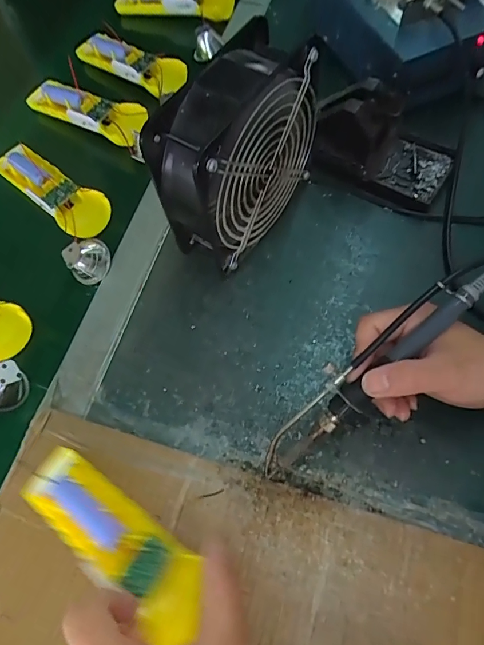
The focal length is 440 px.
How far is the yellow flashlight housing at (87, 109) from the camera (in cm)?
45.7
